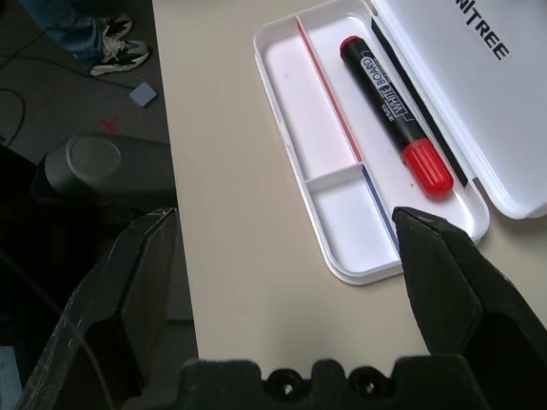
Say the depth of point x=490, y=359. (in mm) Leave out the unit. 80
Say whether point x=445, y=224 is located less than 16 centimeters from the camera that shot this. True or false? True
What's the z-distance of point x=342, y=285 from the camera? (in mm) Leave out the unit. 204
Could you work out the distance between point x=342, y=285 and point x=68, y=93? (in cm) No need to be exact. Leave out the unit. 144
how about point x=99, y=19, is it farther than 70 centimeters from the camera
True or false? True
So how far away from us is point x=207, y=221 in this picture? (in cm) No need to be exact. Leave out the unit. 23
